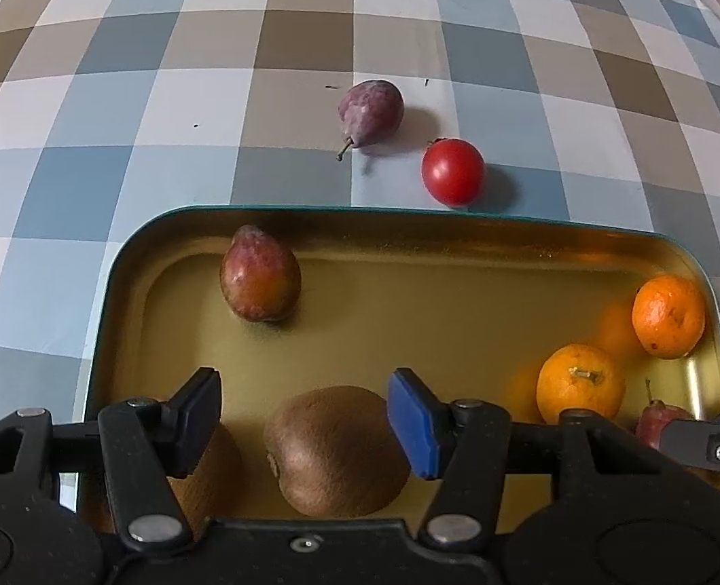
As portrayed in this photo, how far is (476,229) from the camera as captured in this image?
239 millimetres

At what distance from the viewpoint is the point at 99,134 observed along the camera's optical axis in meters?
0.27

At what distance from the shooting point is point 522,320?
0.815ft

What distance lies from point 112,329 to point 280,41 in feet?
0.72

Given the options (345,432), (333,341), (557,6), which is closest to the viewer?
(345,432)

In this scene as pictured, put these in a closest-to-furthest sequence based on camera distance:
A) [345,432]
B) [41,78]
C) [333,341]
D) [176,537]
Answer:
1. [176,537]
2. [345,432]
3. [333,341]
4. [41,78]

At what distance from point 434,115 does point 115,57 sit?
221mm

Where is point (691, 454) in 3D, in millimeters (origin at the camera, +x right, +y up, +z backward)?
(135, -67, -166)

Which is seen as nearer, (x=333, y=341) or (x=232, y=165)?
(x=333, y=341)

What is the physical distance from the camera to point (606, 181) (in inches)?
11.45

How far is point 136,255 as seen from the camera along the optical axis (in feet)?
0.71

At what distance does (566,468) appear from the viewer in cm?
7.8

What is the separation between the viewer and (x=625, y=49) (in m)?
0.35

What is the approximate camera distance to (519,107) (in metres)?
0.30

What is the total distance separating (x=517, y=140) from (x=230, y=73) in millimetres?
186

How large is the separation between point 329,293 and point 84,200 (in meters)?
0.15

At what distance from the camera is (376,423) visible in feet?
0.61

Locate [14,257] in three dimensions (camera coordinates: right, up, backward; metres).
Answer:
(-0.191, 0.017, -0.235)

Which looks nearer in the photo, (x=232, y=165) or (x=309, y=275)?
(x=309, y=275)

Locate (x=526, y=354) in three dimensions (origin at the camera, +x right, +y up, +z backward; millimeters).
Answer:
(83, -31, -243)

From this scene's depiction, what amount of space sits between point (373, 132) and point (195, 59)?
5.43 inches

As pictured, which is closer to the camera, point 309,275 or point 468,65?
point 309,275
